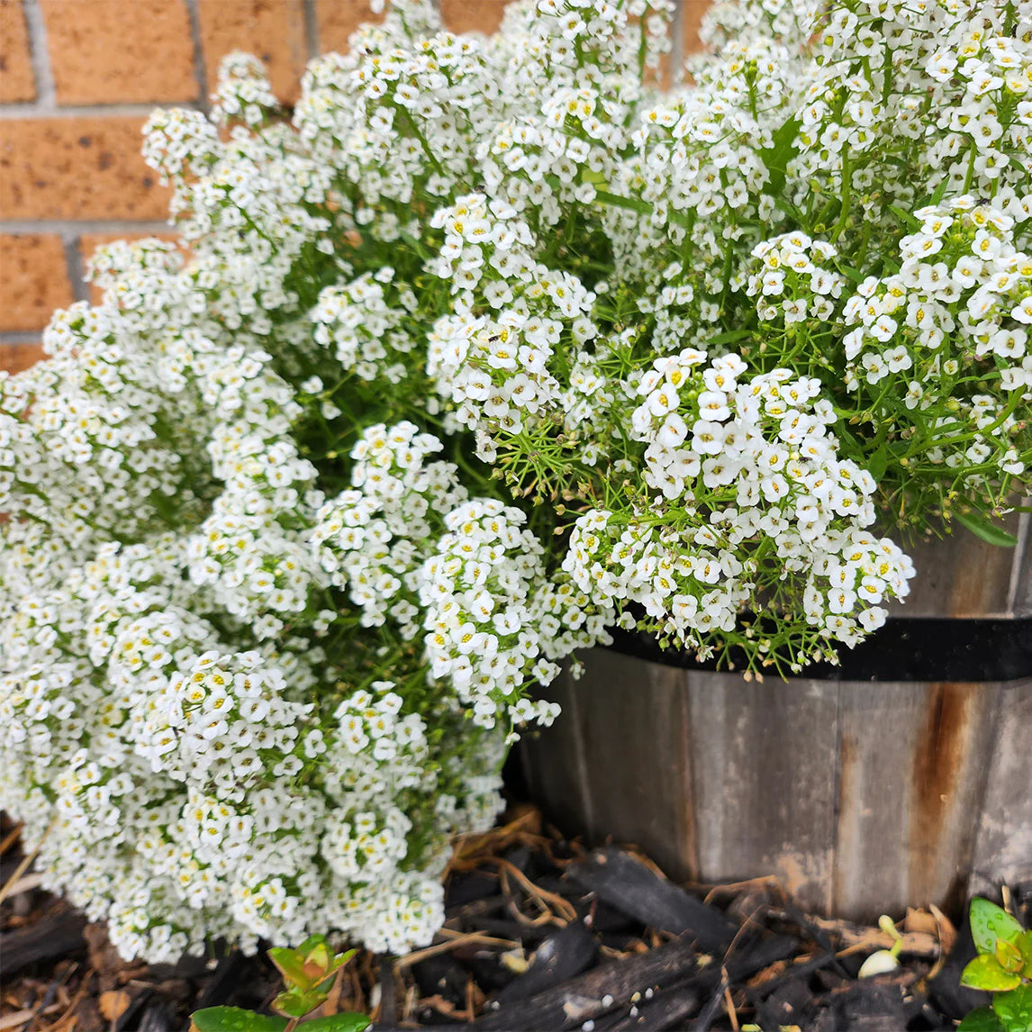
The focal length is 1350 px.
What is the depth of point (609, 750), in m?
0.77
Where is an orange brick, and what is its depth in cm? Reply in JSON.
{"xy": [108, 239], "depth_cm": 98.7}
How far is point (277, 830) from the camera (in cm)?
66.8
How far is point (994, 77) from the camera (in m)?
0.55
